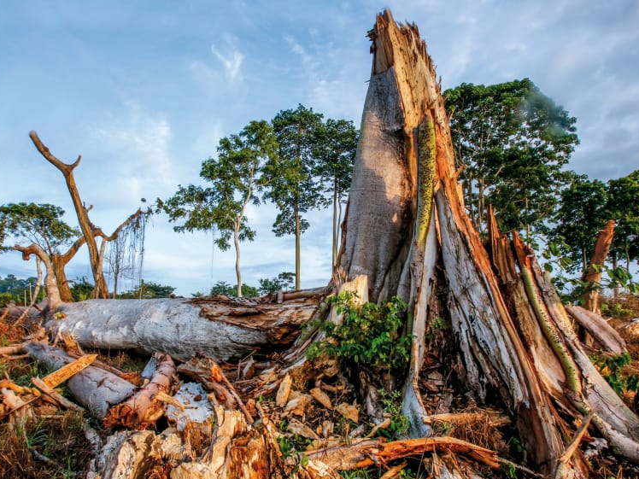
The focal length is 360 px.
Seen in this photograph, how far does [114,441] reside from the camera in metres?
2.12

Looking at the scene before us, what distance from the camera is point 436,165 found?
4.38 m

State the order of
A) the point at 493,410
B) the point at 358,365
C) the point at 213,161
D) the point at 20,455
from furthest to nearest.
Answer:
the point at 213,161, the point at 358,365, the point at 493,410, the point at 20,455

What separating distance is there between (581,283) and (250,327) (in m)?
4.13

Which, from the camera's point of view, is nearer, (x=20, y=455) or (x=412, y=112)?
(x=20, y=455)

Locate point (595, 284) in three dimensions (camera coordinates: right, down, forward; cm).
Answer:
(277, 45, 354)

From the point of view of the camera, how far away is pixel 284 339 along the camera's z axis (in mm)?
5144

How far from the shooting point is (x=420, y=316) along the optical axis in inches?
151

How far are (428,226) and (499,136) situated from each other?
18823 millimetres

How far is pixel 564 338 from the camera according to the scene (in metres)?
3.50

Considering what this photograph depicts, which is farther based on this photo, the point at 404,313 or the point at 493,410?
the point at 404,313

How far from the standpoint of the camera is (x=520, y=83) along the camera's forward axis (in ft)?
61.0

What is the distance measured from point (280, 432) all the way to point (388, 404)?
1.02 meters

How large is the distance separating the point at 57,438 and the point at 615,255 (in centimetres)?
2774

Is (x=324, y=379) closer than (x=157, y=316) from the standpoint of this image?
Yes

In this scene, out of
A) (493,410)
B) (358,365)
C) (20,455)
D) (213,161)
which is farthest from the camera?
(213,161)

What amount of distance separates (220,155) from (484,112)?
14.3 m

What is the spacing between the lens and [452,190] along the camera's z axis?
423 cm

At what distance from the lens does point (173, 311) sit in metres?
5.79

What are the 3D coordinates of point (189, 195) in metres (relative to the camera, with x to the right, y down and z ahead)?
(-6.96, -2.35, 19.06)

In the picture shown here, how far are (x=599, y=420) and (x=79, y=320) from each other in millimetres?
7737

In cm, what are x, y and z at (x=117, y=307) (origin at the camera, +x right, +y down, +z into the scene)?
(-373, 126, 658)

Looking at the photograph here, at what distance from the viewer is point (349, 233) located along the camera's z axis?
513 centimetres
